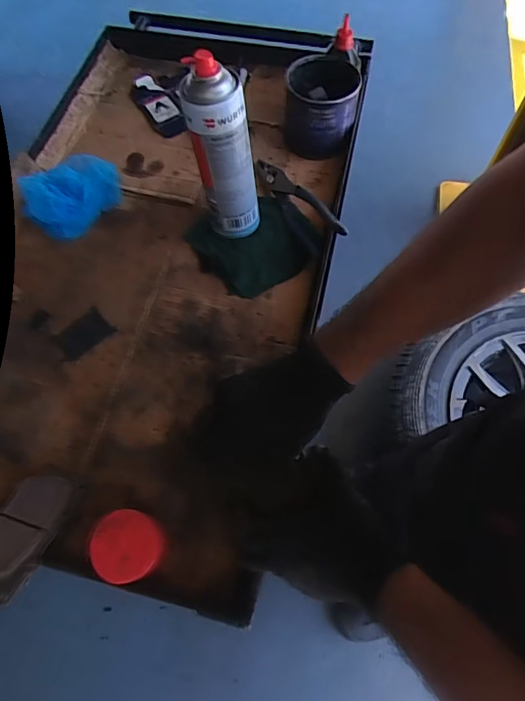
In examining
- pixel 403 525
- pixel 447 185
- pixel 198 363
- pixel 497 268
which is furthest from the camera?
pixel 447 185

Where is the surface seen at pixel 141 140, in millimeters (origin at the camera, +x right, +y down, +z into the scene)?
(-188, -326, 718)

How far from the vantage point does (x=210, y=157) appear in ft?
1.682

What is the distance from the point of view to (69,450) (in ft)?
1.694

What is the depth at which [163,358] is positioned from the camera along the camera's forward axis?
55.8 centimetres

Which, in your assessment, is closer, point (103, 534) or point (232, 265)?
point (103, 534)

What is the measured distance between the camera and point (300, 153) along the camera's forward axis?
0.704m

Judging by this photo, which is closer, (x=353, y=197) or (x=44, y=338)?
(x=44, y=338)

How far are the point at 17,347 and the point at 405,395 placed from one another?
855mm

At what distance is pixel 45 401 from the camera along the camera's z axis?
1.782ft

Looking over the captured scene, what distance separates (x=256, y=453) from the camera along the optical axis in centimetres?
51.3

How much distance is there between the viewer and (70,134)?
2.371ft

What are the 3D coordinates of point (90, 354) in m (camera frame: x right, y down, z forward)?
(-0.211, 0.005, 0.566)

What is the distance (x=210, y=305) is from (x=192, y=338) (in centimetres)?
4.9

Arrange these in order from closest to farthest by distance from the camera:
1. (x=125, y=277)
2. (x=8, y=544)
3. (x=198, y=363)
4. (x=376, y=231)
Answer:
(x=8, y=544) → (x=198, y=363) → (x=125, y=277) → (x=376, y=231)

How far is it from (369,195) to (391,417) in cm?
110.8

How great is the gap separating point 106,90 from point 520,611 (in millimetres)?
907

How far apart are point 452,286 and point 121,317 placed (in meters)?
0.397

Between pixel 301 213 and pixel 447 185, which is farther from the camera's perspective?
pixel 447 185

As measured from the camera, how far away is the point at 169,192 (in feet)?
2.213

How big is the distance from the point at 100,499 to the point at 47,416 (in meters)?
0.121

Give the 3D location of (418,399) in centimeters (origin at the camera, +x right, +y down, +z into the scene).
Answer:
(37.5, 11.8, 111.0)

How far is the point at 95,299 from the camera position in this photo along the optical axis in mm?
599
